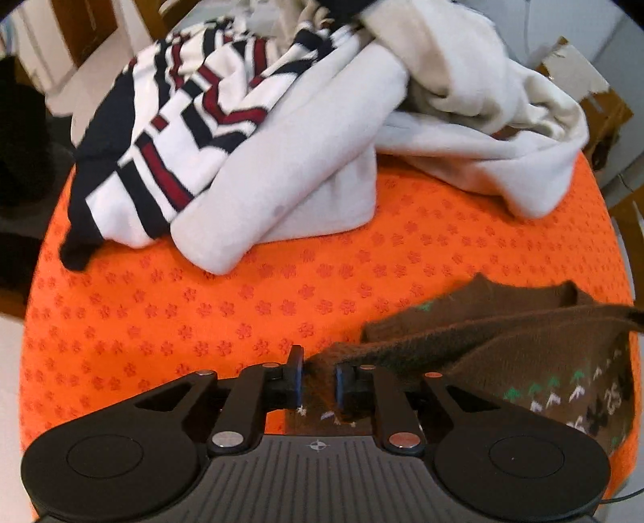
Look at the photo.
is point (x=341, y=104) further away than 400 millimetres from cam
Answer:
No
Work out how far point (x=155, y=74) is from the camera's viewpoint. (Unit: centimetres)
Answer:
I'd estimate 29.3 centimetres.
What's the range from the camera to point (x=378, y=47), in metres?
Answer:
Maybe 0.205 metres.
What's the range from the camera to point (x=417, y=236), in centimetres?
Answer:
25.5 centimetres or so.
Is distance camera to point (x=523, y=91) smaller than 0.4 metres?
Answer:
Yes
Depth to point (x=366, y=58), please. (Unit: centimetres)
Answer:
The camera is 20.1 centimetres from point (x=366, y=58).
